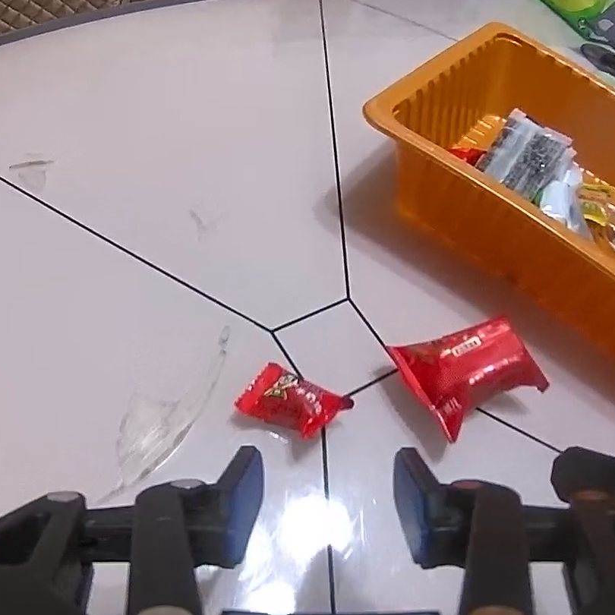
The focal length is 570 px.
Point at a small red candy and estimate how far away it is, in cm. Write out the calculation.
Position in the image: (281, 398)
Opposite edges: (250, 384), (329, 421)
Apparent size = √((329 - 250)² + (421 - 384)²) = 87 px
Real size ≈ 3.7 cm
Distance = focal length × real size / apparent size = 570 × 3.7 / 87 = 24.2 cm
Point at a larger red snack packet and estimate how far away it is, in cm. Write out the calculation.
Position in the image: (458, 370)
Opposite edges: (416, 396), (519, 338)
Apparent size = √((519 - 416)² + (396 - 338)²) = 118 px
Real size ≈ 5.4 cm
Distance = focal length × real size / apparent size = 570 × 5.4 / 118 = 26.1 cm
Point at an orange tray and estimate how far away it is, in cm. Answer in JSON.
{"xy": [480, 216], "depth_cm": 28.3}
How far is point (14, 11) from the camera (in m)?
0.79
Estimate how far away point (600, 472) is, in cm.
15.9
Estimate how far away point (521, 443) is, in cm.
25.7
